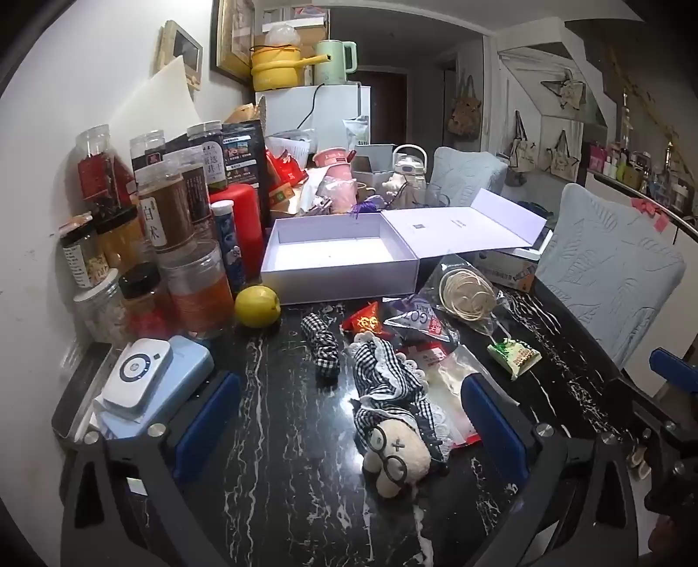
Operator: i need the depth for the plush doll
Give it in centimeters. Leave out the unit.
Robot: 17.8
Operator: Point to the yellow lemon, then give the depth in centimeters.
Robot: <258, 305>, 31.0 centimetres
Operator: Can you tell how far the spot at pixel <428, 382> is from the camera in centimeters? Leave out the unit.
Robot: 24.0
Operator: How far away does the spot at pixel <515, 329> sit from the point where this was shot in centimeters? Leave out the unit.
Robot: 32.6
